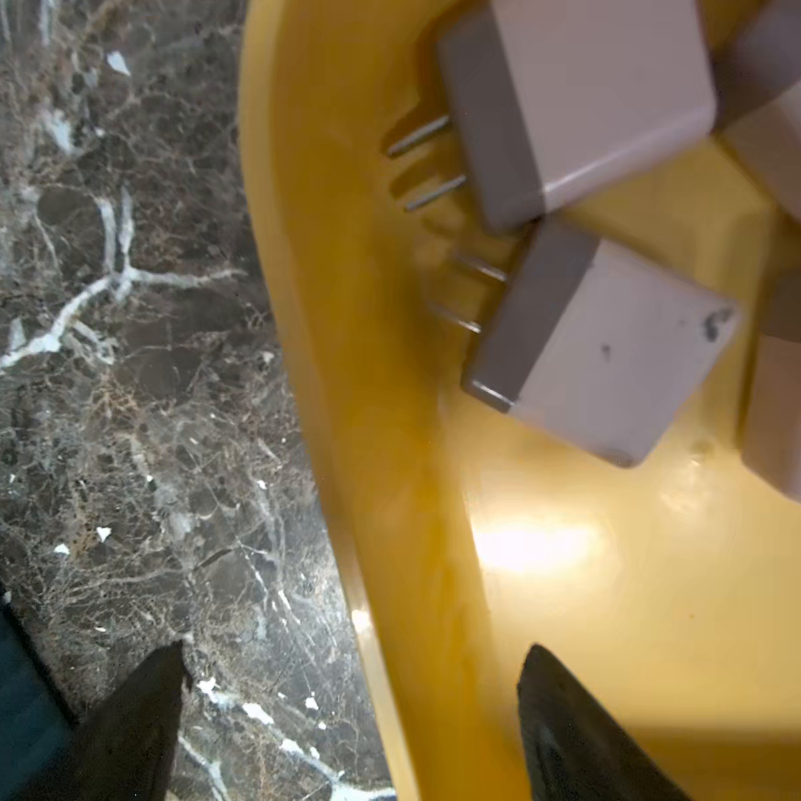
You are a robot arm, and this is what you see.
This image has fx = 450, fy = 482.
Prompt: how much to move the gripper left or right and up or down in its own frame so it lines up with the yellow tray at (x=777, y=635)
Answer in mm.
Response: 123 millimetres to the right, 24 millimetres down

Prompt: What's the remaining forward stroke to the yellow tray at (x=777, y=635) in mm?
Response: around 26 millimetres

